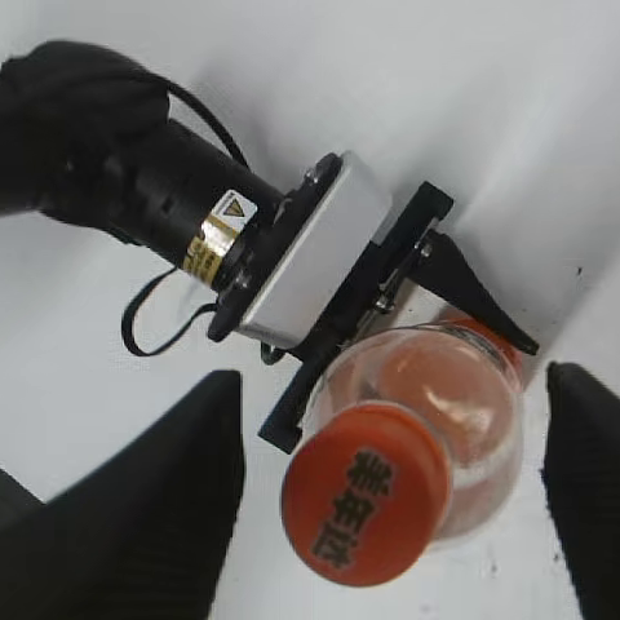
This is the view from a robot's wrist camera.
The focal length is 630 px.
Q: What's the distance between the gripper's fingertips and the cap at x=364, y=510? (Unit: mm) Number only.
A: 18
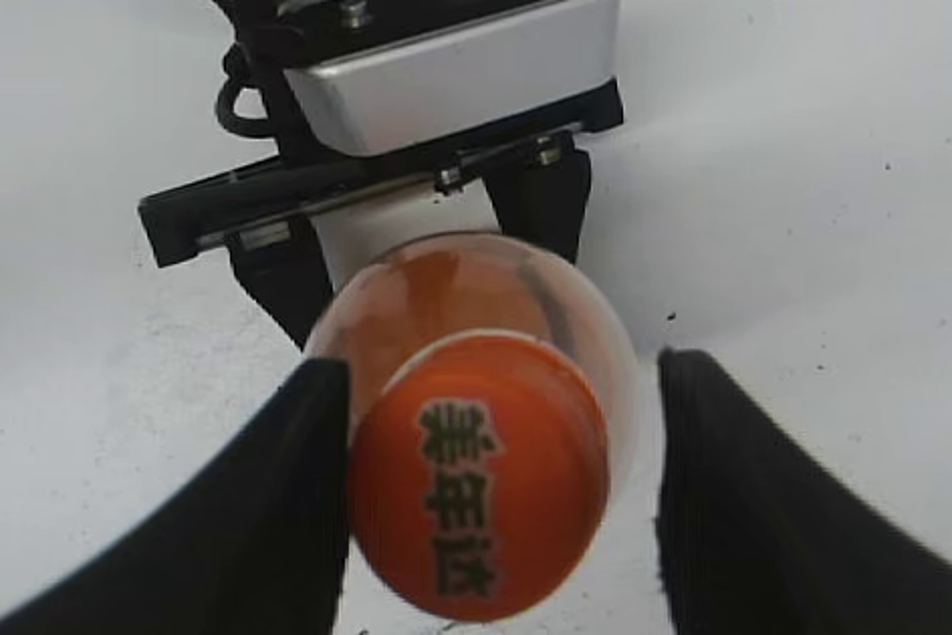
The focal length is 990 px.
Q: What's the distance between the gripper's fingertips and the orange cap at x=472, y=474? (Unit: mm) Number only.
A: 15
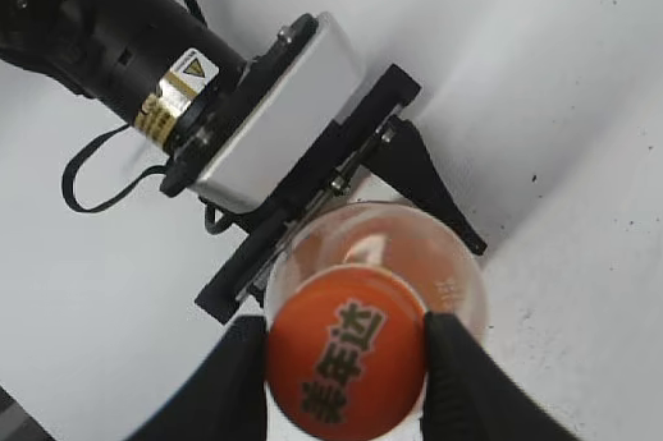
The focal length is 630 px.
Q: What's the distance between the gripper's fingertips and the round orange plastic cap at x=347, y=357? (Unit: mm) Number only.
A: 18
